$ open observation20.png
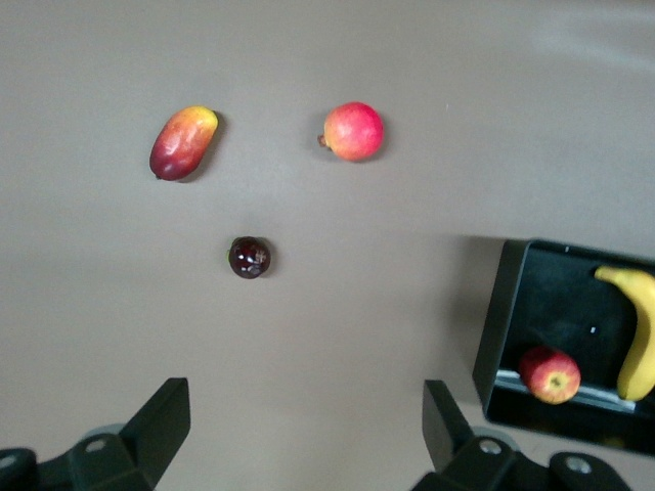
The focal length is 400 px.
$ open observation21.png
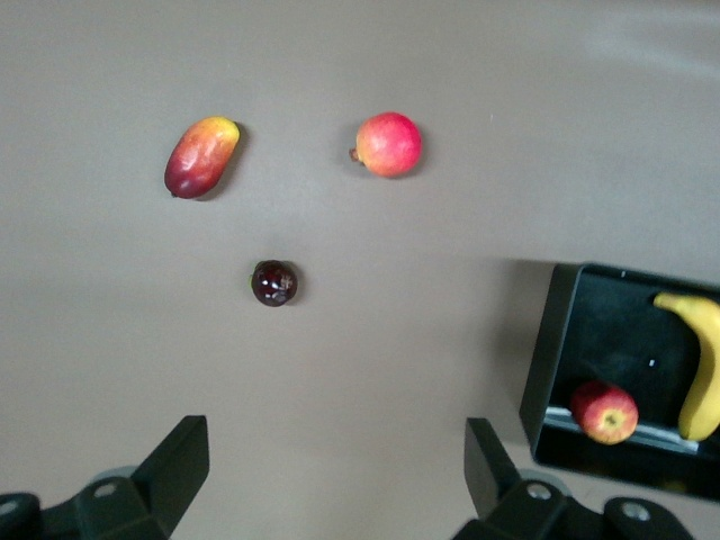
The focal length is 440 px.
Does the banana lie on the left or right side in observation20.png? right
